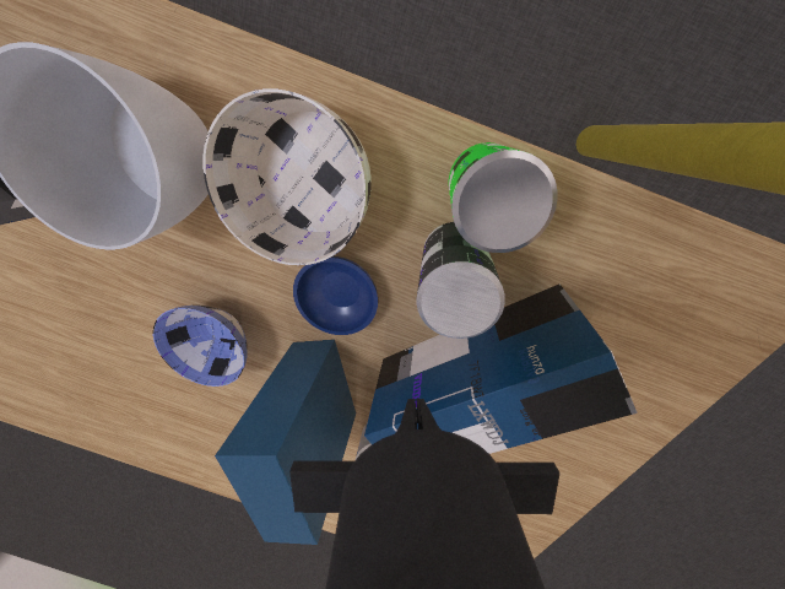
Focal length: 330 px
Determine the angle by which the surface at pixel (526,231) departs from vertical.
89°
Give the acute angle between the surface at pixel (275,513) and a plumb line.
90°
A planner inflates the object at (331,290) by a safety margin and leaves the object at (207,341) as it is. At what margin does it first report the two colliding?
3.0 inches
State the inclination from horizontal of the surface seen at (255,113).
81°
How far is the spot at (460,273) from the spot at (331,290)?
7.8 inches
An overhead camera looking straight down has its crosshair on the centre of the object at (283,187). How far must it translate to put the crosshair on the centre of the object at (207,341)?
9.6 inches
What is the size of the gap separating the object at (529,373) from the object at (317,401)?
2.3 inches
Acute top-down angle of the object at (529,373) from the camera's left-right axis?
32°
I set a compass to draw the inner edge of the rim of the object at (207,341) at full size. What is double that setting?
4.4 inches
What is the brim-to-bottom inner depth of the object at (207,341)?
2.0 inches
